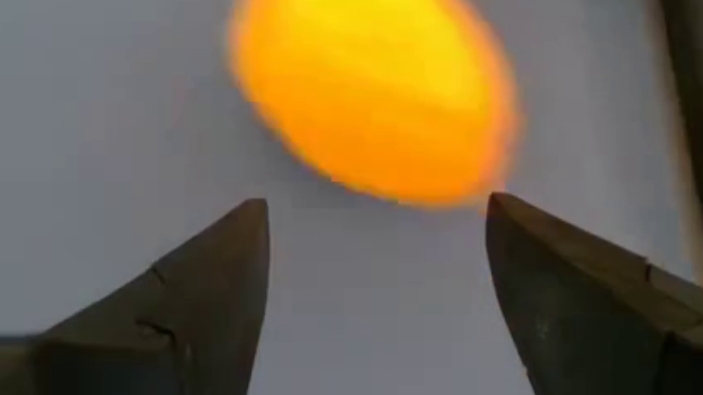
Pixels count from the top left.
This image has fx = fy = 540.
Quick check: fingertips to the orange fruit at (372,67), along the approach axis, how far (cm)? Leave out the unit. 2
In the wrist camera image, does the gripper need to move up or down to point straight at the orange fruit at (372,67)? up
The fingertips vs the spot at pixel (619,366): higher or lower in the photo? higher
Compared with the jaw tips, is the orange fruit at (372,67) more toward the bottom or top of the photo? top
